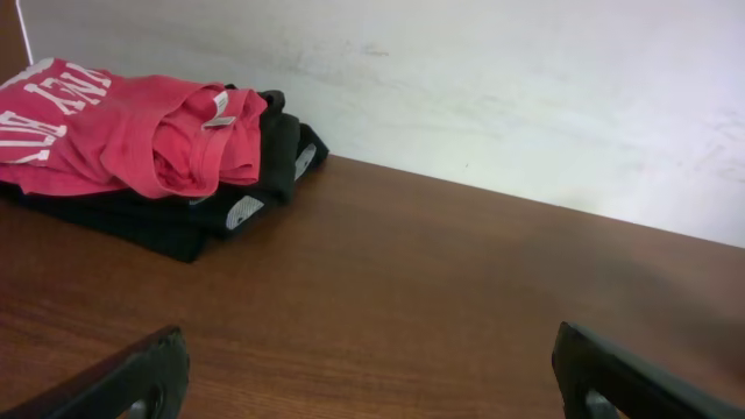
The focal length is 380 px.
Is the T-shirt at x=105, y=132 located on the left relative to the gripper in this image? Format: JSON
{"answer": true}

How deep is the T-shirt at x=105, y=132 relative to the fingertips, in the gripper's pointing direction? (in centimeters) Round it. Format: JSON
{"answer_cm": 24}

